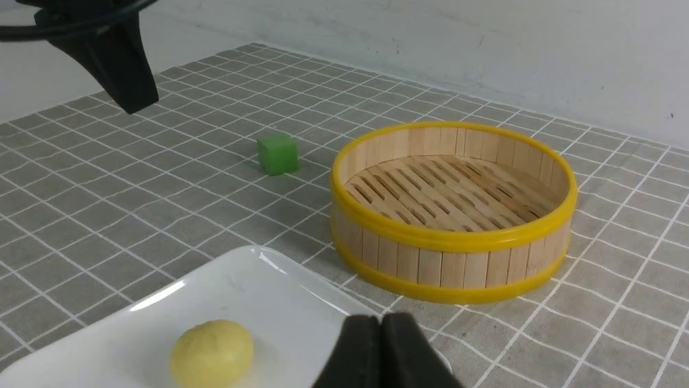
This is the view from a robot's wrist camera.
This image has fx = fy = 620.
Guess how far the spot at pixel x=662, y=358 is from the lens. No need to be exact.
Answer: Around 45 centimeters
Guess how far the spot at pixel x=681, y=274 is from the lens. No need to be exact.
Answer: Around 53 centimeters
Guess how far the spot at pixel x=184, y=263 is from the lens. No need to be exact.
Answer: Around 56 centimeters
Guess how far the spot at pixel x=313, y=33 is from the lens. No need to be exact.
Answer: Around 105 centimeters
